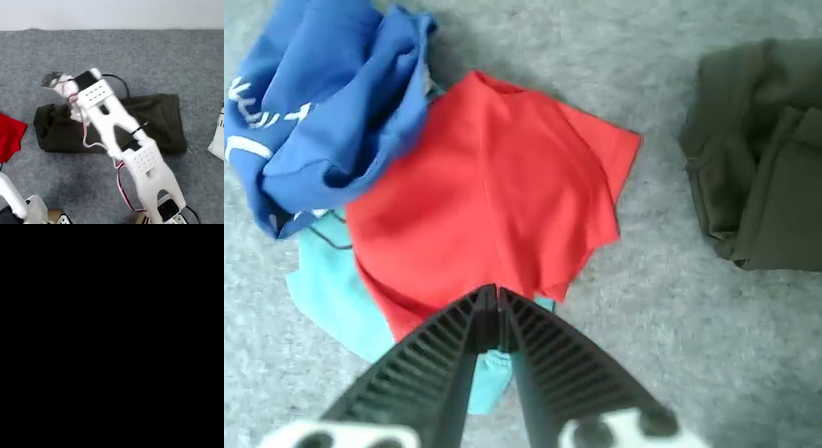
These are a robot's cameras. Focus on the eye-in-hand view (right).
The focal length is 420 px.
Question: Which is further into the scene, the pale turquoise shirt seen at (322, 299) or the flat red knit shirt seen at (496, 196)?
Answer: pale turquoise shirt

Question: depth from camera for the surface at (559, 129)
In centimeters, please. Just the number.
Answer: 24.7

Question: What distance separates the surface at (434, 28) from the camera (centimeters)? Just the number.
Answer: 26.7

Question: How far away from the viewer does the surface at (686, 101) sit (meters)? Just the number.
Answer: 0.251

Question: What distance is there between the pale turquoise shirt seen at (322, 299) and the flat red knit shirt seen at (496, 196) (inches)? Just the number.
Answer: 5.4

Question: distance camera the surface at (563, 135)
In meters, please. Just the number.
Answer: 0.246

